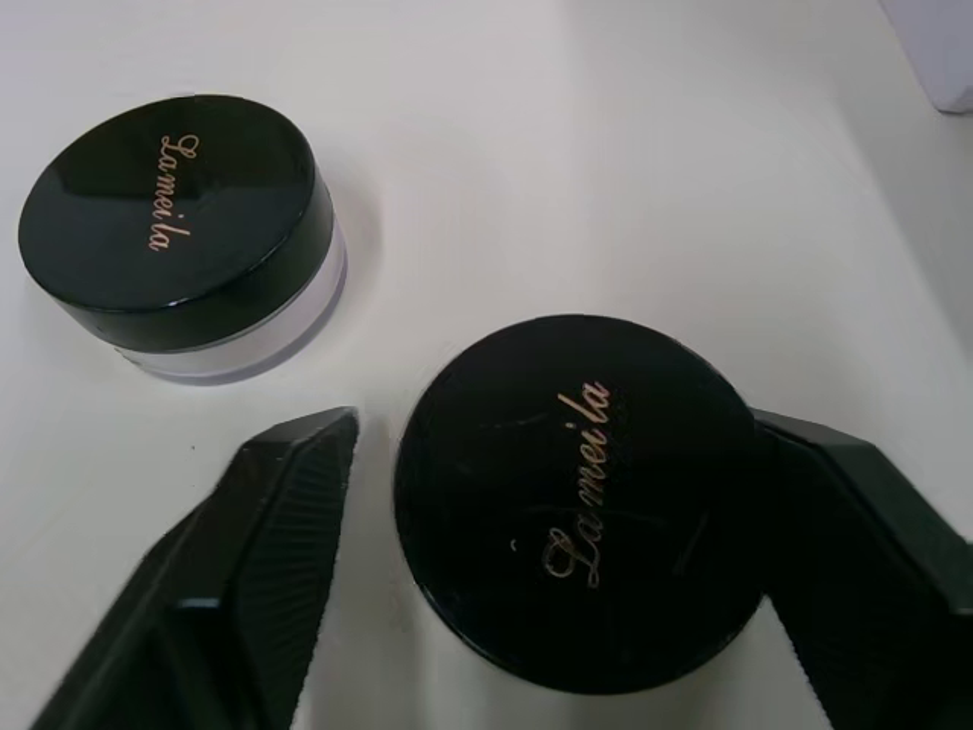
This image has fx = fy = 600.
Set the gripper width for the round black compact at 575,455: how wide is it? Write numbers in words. five centimetres
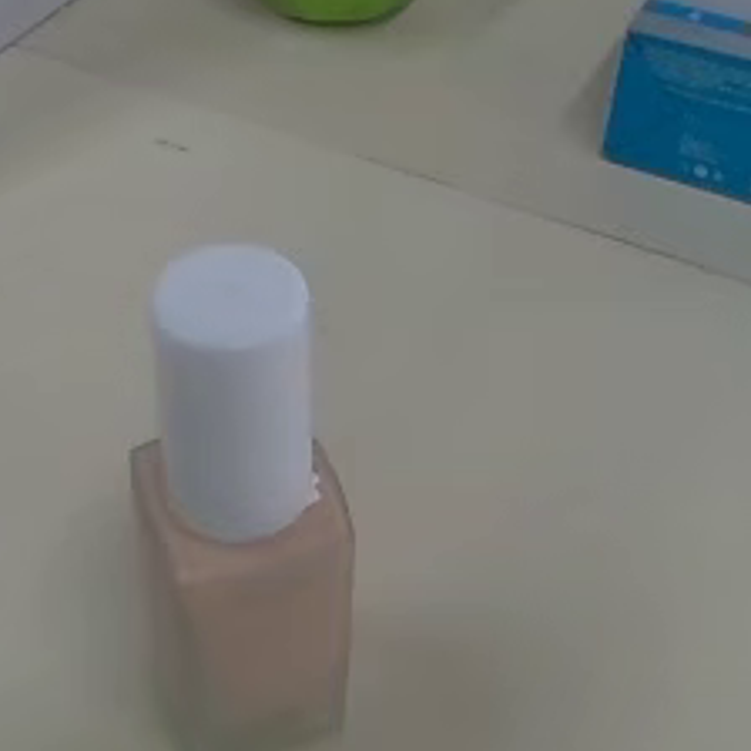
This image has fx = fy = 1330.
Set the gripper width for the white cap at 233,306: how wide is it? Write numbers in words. two centimetres
